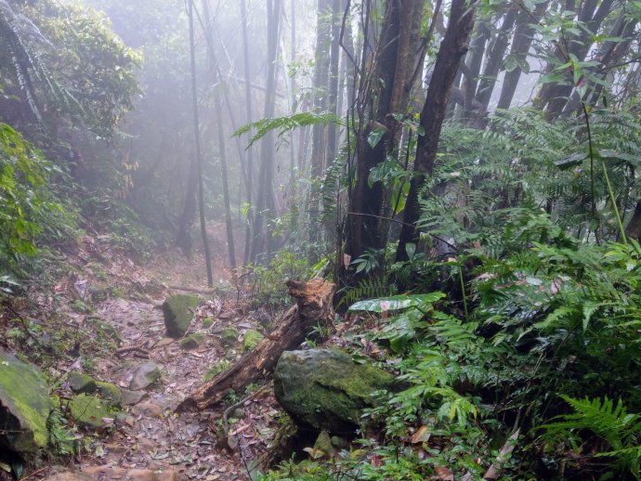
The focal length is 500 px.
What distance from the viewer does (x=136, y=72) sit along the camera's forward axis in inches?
645

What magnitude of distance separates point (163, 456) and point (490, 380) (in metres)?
3.00

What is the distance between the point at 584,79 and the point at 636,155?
2.08ft

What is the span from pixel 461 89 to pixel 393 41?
9.59 feet

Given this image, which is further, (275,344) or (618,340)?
(275,344)

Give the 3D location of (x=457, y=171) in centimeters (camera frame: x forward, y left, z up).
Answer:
(417, -110, 56)

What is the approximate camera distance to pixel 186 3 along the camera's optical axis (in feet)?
56.4

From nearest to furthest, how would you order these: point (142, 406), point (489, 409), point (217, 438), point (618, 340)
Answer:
point (618, 340) → point (489, 409) → point (217, 438) → point (142, 406)

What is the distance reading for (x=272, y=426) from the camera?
4.20 metres

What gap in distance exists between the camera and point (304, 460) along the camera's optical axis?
10.5ft

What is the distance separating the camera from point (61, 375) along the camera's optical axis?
5.05 meters

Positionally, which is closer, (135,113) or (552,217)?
(552,217)

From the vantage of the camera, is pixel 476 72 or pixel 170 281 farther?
pixel 170 281

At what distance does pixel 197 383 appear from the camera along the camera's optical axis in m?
5.94

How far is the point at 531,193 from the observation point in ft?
12.1

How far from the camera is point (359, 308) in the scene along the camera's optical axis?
11.0 ft

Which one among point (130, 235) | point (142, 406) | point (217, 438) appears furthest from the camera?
point (130, 235)

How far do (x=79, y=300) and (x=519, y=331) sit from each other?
7.04 m

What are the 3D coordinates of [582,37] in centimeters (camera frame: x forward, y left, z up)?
(629, -312, 244)

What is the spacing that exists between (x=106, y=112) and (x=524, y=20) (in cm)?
768

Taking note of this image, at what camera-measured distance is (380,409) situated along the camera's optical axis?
9.33 feet

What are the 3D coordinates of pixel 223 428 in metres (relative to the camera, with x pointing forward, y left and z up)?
(4.41, 0.88, -1.69)

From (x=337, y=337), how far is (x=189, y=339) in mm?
3434
